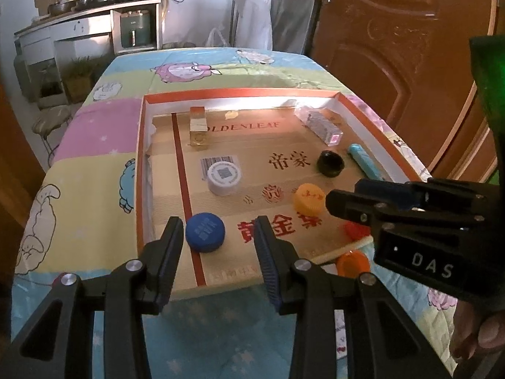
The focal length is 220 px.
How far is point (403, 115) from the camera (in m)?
0.505
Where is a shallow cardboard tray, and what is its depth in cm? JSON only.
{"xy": [140, 165], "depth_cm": 18.9}
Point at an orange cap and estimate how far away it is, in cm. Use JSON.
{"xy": [352, 262], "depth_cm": 14.4}
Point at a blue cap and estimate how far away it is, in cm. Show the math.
Position in the image: (204, 232)
Edge pixels: (205, 212), (205, 253)
Apparent span = 253 − 212 = 41 px
Physical span ≈ 3.0 cm
Distance from the camera = focal length × physical span ÷ apparent span = 220 × 3.0 ÷ 41 = 16.1 cm
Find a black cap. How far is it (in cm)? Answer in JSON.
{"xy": [330, 163], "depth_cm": 21.7}
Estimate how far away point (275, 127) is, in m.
0.275
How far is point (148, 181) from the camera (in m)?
0.196
